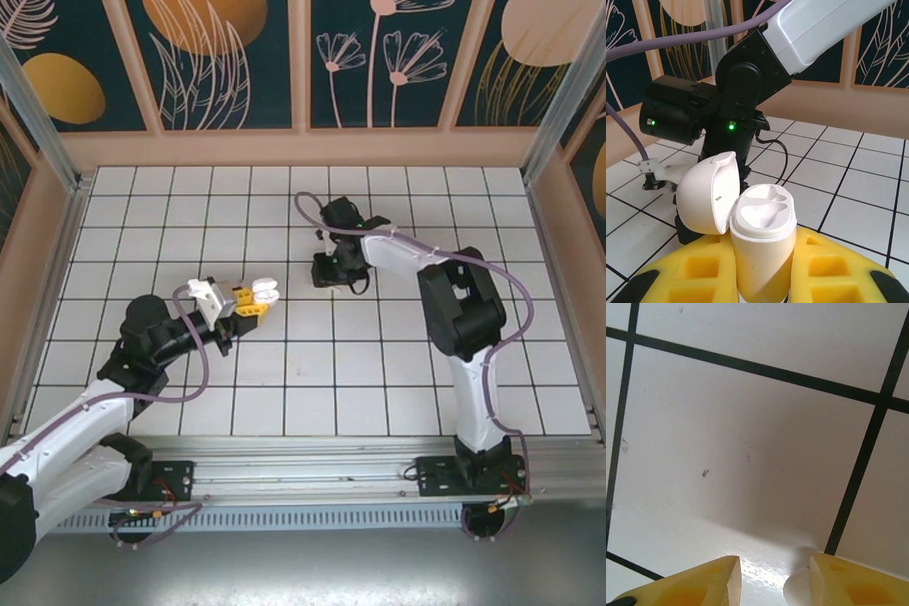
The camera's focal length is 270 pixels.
Operator: Robot, how far are your fingertips from the earbud seen at (796, 595)?
Robot: 2.2cm
